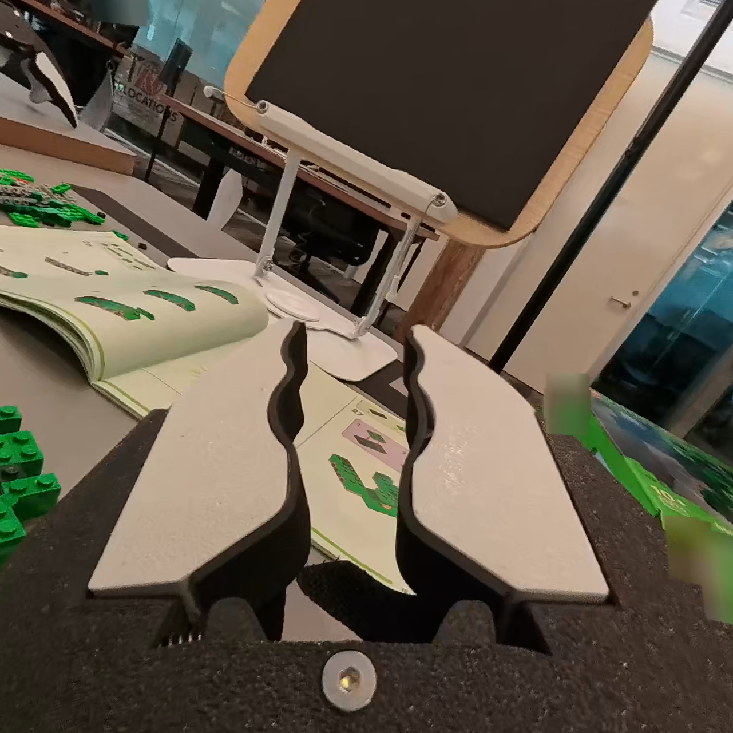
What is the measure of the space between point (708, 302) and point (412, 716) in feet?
13.70

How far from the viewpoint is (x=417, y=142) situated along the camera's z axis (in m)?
0.40

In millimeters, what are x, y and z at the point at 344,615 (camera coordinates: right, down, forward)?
(-10, 105, 195)

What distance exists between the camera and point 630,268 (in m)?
3.39

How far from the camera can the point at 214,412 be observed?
0.09 meters

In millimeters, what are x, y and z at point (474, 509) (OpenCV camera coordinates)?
(17, 23, 74)

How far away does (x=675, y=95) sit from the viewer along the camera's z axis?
1248 millimetres

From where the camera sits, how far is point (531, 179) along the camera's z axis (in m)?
0.38

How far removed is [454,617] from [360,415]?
296mm

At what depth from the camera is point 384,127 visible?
1.325ft

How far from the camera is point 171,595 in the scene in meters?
0.06

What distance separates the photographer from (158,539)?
0.221 ft

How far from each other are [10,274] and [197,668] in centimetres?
33.1

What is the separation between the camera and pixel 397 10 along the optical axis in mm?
412

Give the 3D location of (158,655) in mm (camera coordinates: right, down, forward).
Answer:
(-23, 32, 51)
